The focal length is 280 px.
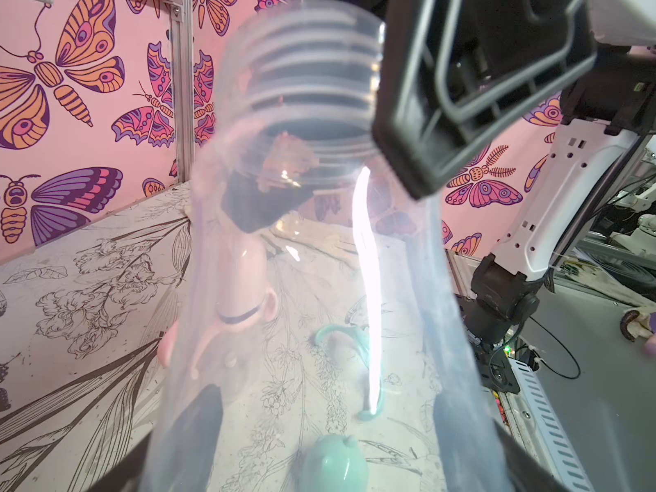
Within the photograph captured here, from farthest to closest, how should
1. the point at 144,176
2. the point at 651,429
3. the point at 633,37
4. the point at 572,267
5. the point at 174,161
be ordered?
the point at 572,267
the point at 174,161
the point at 144,176
the point at 651,429
the point at 633,37

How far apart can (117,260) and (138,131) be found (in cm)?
31.6

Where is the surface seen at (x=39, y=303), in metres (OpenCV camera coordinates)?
(-0.387, 0.072, 0.376)

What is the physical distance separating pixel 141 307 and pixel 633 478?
26.97 inches

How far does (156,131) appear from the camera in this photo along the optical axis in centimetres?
67.7

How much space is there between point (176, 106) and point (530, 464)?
87.2 centimetres

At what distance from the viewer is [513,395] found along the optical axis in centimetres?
40.9

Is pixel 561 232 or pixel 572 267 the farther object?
pixel 572 267

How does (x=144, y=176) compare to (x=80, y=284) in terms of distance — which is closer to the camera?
(x=80, y=284)

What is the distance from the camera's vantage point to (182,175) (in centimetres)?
80.5

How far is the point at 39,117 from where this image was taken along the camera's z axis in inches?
17.36

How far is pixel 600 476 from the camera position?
341 millimetres

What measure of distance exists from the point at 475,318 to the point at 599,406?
0.22 metres

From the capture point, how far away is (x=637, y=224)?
1016 mm

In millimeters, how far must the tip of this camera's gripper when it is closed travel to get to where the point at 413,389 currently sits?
257

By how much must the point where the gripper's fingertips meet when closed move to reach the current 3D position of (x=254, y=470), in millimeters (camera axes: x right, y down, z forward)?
(-69, 145, 163)

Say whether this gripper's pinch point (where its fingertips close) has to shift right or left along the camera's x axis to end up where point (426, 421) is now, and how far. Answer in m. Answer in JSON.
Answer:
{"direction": "right", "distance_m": 0.026}

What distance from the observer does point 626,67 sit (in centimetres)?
28.2

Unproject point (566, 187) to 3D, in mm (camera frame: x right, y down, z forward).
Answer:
(296, -68, 338)

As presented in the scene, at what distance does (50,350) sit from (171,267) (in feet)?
0.60

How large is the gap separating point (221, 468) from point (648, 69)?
45.8 cm

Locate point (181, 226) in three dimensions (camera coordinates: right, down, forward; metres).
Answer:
(-0.311, -0.040, 0.593)

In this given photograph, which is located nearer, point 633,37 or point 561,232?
point 633,37

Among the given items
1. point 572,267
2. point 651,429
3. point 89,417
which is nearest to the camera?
point 89,417

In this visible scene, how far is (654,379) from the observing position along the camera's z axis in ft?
1.67

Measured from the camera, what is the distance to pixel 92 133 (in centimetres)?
52.9

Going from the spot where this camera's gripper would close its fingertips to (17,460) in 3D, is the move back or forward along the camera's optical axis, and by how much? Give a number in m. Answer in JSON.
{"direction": "forward", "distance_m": 0.150}
